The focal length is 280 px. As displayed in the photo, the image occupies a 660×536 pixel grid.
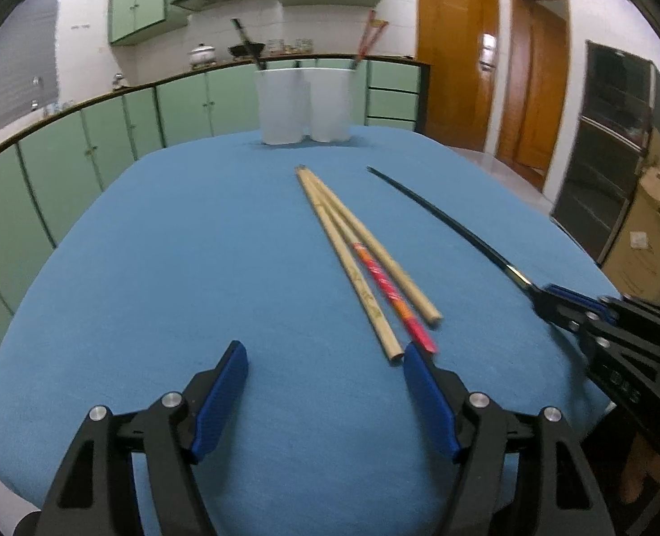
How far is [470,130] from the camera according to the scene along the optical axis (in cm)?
235.2

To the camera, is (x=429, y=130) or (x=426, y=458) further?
(x=429, y=130)

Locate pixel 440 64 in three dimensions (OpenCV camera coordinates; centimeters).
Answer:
(104.1, -192.6, 192.6)

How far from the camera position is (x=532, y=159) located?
2292mm

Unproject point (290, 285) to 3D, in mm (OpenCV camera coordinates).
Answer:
(-23, 10, 157)

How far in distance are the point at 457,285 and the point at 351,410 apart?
10.3 centimetres

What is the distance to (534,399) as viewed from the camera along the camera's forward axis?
9.7 centimetres

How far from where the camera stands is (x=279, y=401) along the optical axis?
10.4 cm

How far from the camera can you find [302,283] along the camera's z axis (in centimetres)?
15.8

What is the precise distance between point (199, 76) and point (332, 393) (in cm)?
230.8

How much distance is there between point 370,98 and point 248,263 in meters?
2.043

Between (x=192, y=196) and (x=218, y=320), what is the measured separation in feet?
0.581

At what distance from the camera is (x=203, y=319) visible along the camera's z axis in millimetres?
135

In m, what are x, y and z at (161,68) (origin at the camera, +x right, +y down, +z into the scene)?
(-1.631, -1.987, 1.789)

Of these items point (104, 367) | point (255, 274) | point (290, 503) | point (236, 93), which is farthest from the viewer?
point (236, 93)

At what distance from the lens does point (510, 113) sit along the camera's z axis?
2.035m

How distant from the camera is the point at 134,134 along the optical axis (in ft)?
4.707

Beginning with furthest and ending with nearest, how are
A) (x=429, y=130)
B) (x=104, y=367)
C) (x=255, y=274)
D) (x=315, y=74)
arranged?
(x=429, y=130) → (x=315, y=74) → (x=255, y=274) → (x=104, y=367)

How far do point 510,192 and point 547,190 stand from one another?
83.70 inches

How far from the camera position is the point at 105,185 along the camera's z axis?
121.7 centimetres

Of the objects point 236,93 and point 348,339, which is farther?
point 236,93

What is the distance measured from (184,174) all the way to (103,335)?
0.829ft

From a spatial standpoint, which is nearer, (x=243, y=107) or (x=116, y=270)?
(x=116, y=270)
